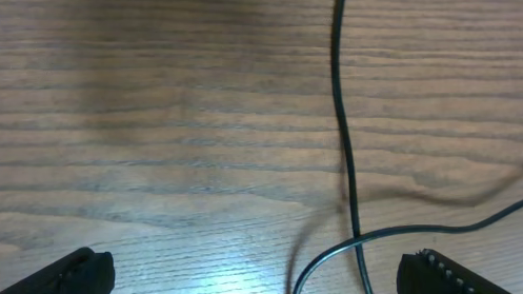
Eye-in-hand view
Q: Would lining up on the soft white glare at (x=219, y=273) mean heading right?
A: No.
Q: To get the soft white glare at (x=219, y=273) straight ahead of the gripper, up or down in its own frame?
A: down
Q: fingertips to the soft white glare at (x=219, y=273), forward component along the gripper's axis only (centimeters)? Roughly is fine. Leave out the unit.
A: 8
